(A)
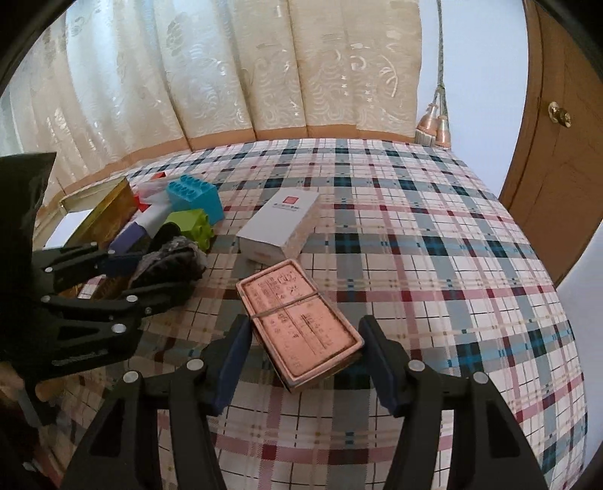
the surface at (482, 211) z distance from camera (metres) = 0.222
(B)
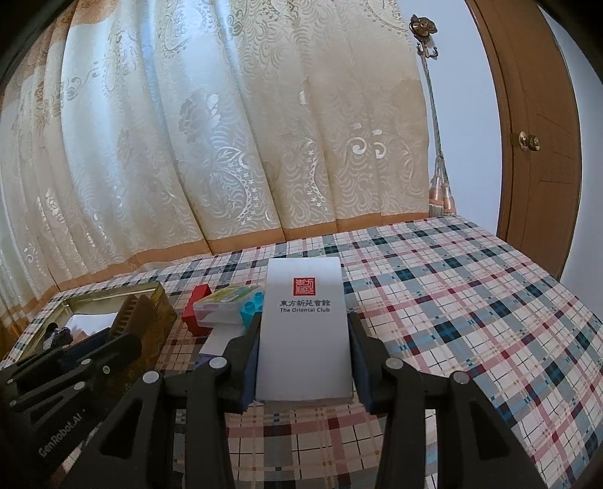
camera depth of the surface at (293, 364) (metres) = 0.091
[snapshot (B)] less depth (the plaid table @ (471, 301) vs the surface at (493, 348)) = surface at (493, 348)
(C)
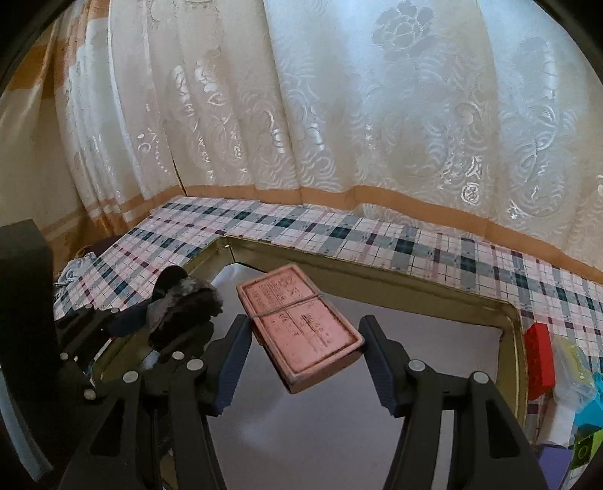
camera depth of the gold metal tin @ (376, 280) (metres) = 0.182
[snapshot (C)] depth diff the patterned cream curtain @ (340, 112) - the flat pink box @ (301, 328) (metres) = 0.139
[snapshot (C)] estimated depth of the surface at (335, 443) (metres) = 0.115
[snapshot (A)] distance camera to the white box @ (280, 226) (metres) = 0.176
